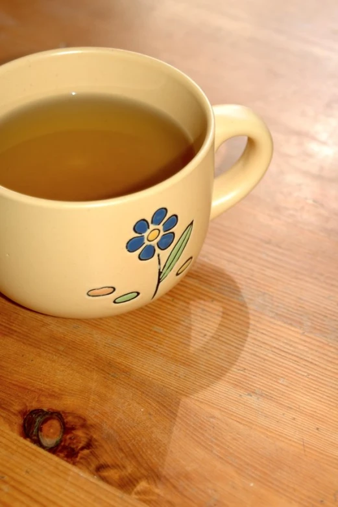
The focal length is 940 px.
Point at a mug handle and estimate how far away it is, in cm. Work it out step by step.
Location: (246, 161)
Endpoints: (232, 205), (245, 107)
Size in the image = √((245 - 232)² + (205 - 107)²) = 99 px
Actual size ≈ 4.2 cm
Distance from the camera = focal length × actual size / size in the image = 940 × 4.2 / 99 = 39.9 cm
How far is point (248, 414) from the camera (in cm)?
37.3
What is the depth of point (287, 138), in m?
0.482
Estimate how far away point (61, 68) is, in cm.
40.2
